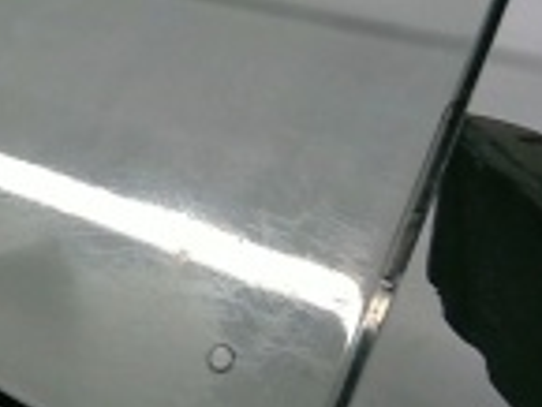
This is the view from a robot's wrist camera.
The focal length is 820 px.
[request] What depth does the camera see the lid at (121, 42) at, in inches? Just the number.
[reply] 7.2
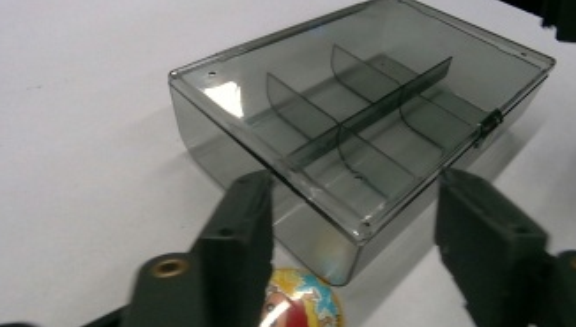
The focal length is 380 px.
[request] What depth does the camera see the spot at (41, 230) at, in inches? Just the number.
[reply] 7.1
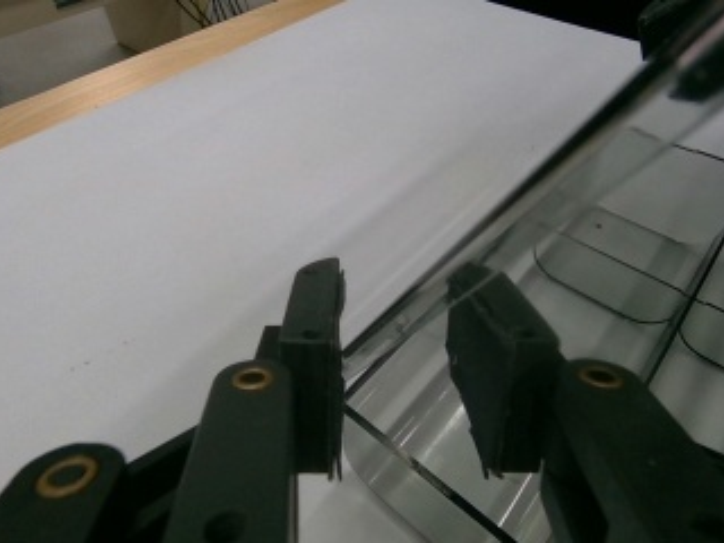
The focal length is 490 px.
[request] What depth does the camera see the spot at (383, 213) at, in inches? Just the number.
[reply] 9.7
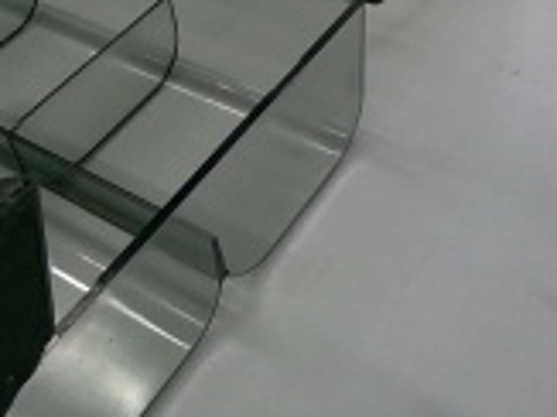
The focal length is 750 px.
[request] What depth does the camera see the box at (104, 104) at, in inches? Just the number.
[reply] 8.0
